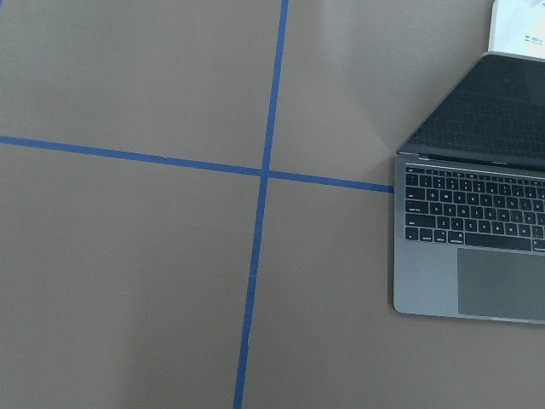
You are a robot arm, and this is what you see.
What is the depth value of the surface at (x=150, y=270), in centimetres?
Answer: The surface at (x=150, y=270) appears at a camera distance of 48.6 centimetres.
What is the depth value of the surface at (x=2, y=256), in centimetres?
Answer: The surface at (x=2, y=256) appears at a camera distance of 47.6 centimetres.
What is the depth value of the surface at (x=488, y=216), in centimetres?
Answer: The surface at (x=488, y=216) appears at a camera distance of 52.9 centimetres.
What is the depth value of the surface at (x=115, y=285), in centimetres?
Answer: The surface at (x=115, y=285) appears at a camera distance of 48.0 centimetres.
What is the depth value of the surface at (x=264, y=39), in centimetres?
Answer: The surface at (x=264, y=39) appears at a camera distance of 56.6 centimetres.
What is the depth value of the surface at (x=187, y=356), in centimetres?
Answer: The surface at (x=187, y=356) appears at a camera distance of 46.9 centimetres.
